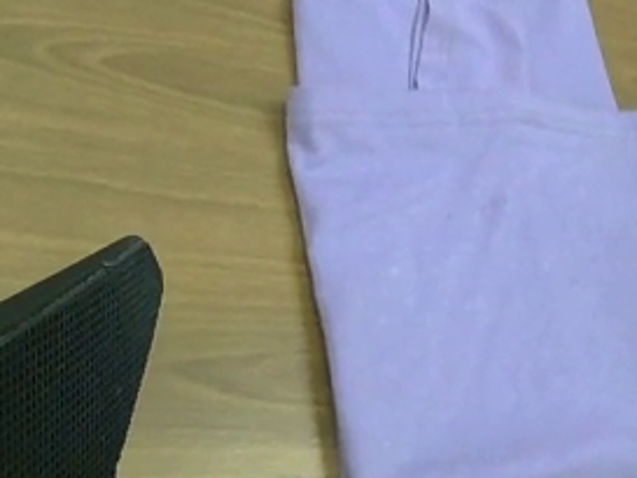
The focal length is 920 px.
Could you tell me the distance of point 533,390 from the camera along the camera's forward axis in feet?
1.471

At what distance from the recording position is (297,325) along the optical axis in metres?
0.430

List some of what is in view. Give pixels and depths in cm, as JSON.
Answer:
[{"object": "wooden table", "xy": [3, 92], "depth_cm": 41.6}, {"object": "half-folded lavender t-shirt", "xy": [456, 183], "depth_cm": 48.4}]

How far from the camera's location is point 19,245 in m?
0.394

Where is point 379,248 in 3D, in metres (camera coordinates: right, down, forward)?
(0.030, 0.004, 0.449)

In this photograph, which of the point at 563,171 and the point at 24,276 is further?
the point at 563,171

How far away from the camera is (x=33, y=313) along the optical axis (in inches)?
4.63

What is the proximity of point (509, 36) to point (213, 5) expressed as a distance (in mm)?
182

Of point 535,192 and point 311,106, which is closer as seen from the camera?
point 311,106

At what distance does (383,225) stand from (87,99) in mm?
151

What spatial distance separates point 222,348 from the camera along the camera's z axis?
1.349ft

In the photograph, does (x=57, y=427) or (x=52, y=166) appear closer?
(x=57, y=427)

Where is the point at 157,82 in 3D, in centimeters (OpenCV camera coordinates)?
(-7.6, -7.6, 44.9)

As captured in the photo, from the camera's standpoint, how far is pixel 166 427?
389 millimetres

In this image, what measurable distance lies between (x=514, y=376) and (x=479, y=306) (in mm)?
38

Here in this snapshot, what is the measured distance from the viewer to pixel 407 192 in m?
0.470

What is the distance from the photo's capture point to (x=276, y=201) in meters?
0.449

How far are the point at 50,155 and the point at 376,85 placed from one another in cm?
17.1
